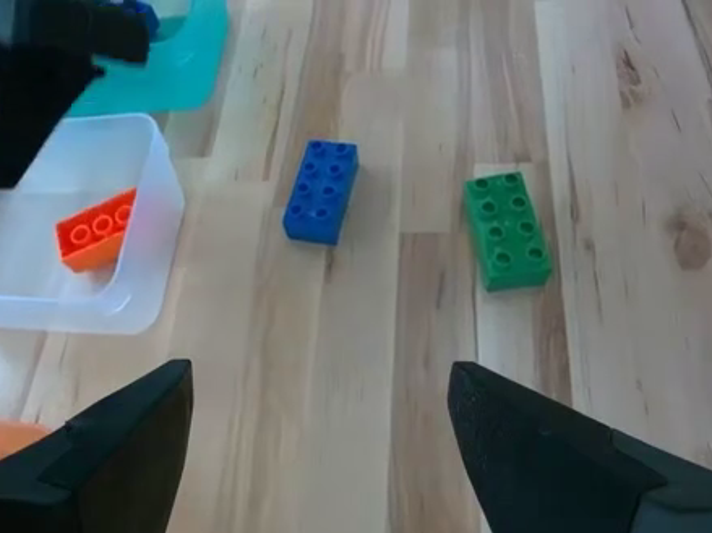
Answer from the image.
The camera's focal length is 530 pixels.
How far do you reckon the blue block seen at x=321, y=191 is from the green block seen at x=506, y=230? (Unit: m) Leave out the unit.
0.11

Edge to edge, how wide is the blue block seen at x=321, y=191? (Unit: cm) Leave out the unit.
3

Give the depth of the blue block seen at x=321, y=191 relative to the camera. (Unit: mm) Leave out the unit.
312

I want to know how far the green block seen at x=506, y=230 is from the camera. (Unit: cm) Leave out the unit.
28

